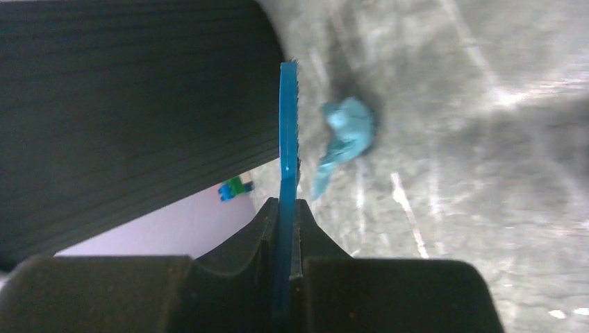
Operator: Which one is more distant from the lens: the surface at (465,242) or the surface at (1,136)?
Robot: The surface at (1,136)
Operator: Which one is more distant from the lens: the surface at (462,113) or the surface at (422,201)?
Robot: The surface at (422,201)
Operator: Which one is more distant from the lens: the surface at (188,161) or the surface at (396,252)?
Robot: The surface at (188,161)
